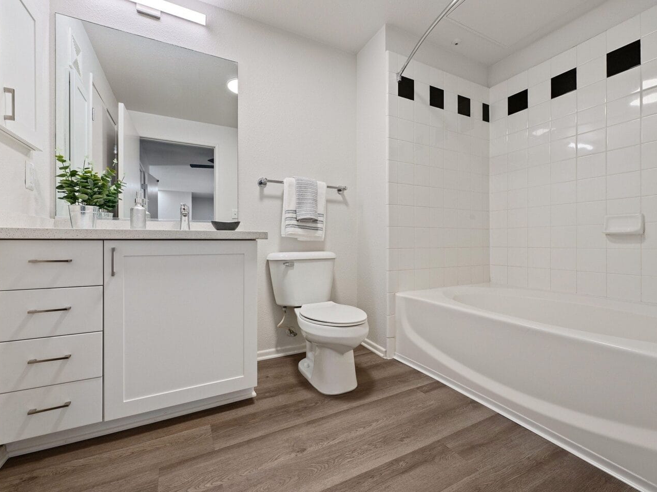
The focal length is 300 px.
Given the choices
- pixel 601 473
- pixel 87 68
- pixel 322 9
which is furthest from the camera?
pixel 322 9

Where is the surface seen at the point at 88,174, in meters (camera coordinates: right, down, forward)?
(-1.10, -0.33, 1.37)

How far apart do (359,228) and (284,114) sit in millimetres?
966

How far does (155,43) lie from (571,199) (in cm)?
273

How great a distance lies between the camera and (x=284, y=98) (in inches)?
79.8

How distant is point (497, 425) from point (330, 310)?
0.90 metres

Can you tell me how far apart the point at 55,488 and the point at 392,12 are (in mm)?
2730

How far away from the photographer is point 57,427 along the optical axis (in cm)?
104

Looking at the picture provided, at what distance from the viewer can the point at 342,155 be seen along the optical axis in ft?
7.34

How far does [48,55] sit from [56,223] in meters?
0.81

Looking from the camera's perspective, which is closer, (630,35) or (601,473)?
(601,473)

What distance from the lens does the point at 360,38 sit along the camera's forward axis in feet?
6.94

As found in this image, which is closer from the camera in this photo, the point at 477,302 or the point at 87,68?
the point at 87,68

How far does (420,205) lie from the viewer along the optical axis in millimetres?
2097

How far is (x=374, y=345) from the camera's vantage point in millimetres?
2078

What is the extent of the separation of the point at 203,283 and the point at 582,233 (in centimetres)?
227

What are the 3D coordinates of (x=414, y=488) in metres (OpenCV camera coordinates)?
(0.27, 0.76, 0.93)

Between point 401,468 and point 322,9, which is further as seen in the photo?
point 322,9

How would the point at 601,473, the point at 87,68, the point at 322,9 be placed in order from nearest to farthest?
the point at 601,473 < the point at 87,68 < the point at 322,9

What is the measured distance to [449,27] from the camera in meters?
2.00

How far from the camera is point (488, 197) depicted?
8.06 ft

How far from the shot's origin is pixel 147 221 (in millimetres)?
1653

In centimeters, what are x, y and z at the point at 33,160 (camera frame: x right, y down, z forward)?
(-129, -38, 130)
